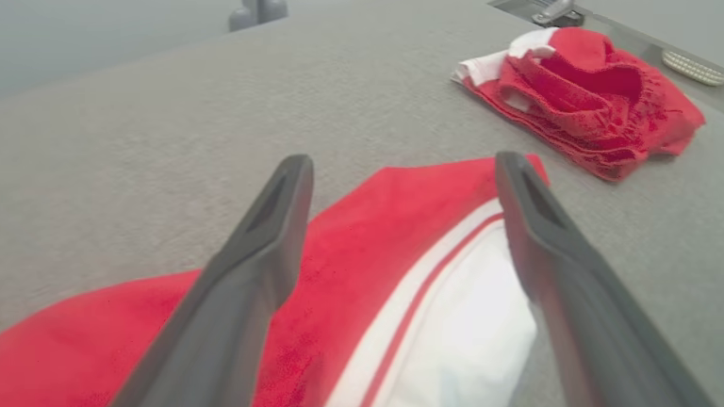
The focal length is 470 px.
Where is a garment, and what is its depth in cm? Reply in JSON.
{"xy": [577, 89], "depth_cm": 33.7}
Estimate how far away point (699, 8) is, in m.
0.854
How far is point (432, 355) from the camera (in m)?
0.180
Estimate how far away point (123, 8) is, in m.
0.619
